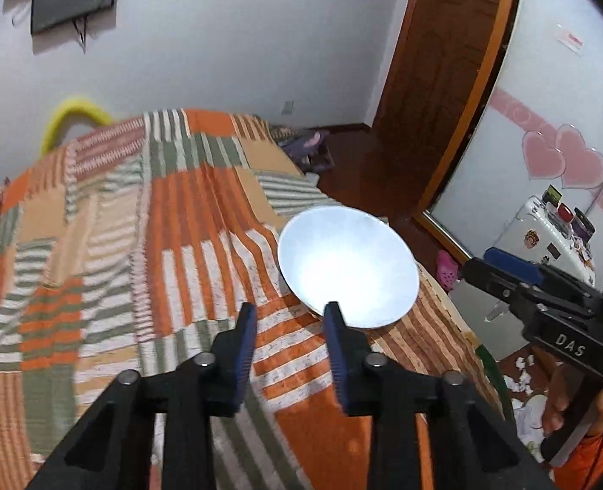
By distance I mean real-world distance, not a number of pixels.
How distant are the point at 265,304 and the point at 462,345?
23.4cm

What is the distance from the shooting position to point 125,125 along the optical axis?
445 mm

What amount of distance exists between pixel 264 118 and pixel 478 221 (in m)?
1.330

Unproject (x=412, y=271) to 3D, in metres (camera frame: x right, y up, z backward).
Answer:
(0.112, -0.027, -0.245)

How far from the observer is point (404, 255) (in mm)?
261

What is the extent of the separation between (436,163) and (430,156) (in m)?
0.069

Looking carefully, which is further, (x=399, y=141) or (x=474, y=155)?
(x=399, y=141)

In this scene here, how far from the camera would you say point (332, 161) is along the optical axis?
4.923 feet

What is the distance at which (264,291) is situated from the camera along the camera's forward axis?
250 millimetres

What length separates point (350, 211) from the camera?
28.4 centimetres

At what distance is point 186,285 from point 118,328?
84 millimetres

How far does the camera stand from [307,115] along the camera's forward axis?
5.436ft

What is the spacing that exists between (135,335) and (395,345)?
247mm

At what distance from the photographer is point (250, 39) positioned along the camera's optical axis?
102.4cm

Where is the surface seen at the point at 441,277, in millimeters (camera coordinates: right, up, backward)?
(646, -149, -1073)

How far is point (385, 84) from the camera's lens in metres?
1.688

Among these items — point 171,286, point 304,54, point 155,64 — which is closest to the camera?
point 171,286

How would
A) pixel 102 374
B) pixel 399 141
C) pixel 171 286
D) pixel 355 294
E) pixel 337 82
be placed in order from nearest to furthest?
pixel 102 374 → pixel 171 286 → pixel 355 294 → pixel 337 82 → pixel 399 141

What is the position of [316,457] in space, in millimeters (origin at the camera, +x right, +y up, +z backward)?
(13, -164, -152)

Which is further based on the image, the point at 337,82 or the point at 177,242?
the point at 337,82

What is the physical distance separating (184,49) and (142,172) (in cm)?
95.6

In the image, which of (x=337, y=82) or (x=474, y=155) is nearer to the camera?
(x=474, y=155)

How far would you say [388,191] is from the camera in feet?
4.962
